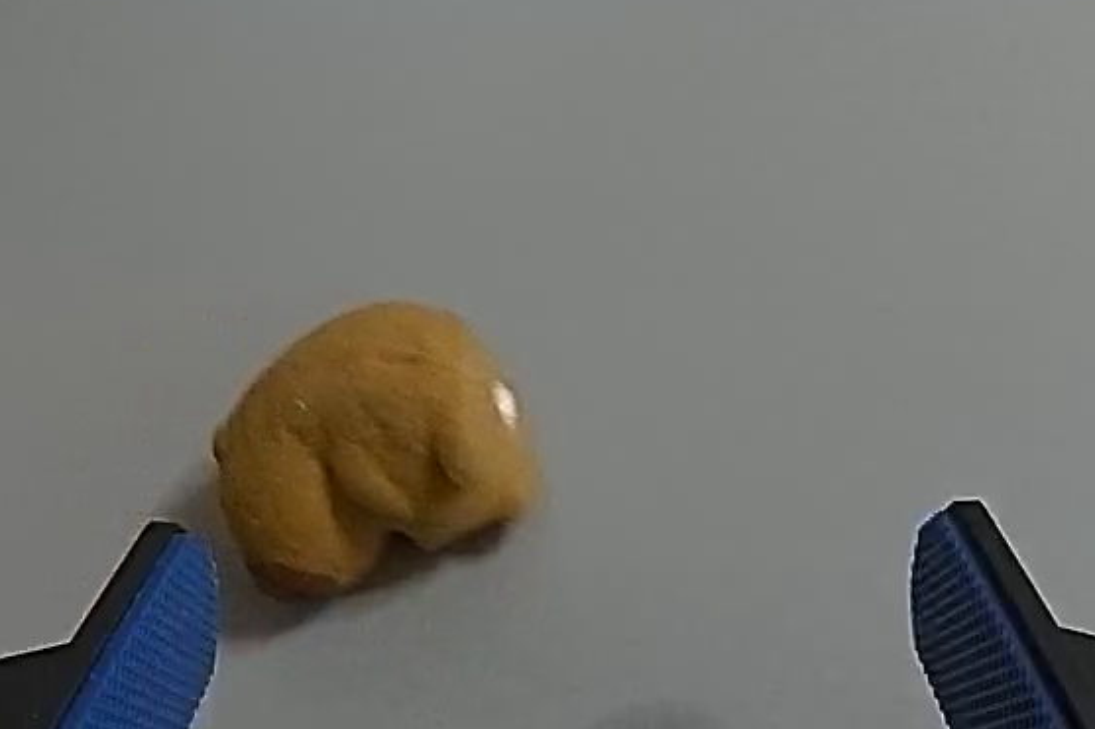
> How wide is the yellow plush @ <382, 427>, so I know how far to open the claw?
Around 43 mm.
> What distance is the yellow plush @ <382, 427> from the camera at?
Around 154 mm.
